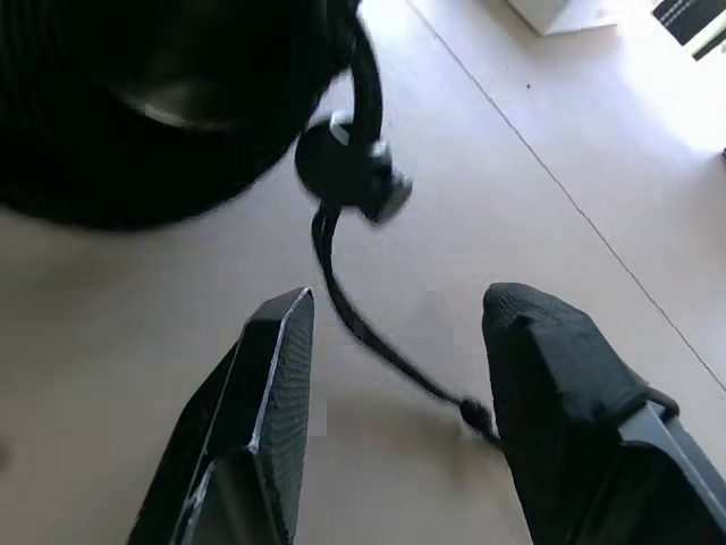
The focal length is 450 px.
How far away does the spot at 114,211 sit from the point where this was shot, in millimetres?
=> 88 millimetres.
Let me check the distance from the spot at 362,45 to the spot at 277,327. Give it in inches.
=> 2.3 inches.
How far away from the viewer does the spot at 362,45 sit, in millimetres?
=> 91 millimetres.
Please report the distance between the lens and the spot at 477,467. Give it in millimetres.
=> 103 millimetres.
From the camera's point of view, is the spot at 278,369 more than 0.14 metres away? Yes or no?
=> No.
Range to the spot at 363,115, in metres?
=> 0.094 metres.
